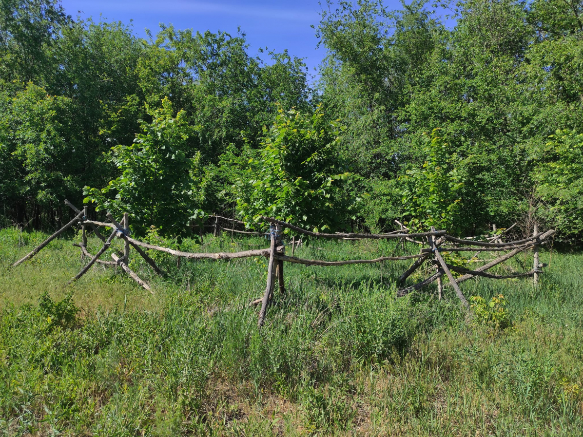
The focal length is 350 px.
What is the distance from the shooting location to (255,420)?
2761mm

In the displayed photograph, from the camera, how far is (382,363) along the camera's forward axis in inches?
138

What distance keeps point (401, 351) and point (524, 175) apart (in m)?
13.7

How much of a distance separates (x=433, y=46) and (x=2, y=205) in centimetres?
2333

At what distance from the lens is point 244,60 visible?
20.7 metres

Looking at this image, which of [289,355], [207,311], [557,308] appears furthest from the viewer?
[557,308]

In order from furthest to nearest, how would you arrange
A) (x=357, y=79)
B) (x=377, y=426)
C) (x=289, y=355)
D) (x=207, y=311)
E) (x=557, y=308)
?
(x=357, y=79) → (x=557, y=308) → (x=207, y=311) → (x=289, y=355) → (x=377, y=426)

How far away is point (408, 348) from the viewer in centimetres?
376

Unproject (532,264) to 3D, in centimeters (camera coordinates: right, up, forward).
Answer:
(621, -119, 893)

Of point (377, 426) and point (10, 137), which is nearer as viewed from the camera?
point (377, 426)

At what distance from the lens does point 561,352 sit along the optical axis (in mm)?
3786

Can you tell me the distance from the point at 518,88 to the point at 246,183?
11949 mm

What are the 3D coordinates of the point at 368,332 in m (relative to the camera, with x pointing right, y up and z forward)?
(0.82, -1.20, 3.67)

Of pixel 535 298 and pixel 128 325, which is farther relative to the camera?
pixel 535 298

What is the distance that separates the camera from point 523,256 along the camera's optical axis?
33.8 feet

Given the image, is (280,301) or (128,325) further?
(280,301)

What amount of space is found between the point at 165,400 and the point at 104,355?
1.05 meters

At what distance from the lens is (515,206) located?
45.6ft

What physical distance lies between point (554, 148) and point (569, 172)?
1.52m

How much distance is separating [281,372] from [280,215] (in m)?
3.49

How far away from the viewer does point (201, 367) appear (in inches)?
117

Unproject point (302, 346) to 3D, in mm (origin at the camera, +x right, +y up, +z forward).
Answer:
(112, -1266, 3418)

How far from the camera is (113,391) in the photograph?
297 centimetres
